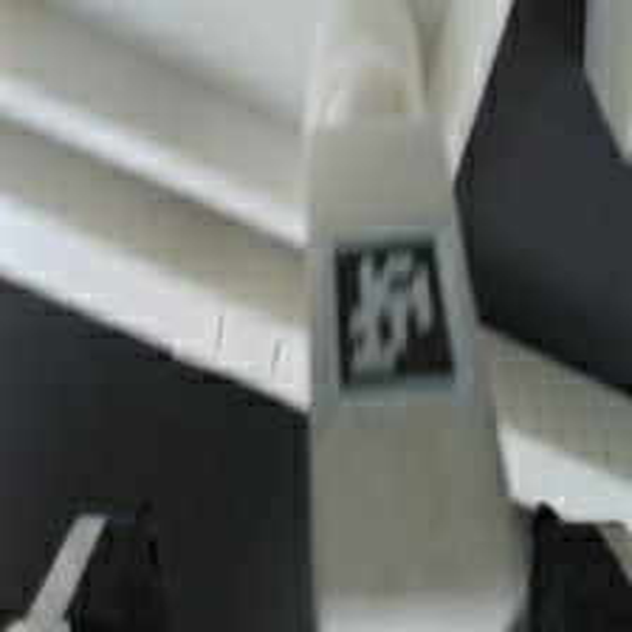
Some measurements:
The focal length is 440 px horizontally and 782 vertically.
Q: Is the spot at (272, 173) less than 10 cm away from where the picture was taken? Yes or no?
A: No.
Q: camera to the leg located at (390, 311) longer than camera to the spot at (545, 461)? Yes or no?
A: No.
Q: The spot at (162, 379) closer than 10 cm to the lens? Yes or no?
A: No.
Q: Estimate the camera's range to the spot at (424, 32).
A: Close to 13.2 cm.
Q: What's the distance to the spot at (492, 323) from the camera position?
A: I'd estimate 18.2 cm.
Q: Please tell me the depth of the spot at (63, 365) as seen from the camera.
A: That's 21.3 cm.
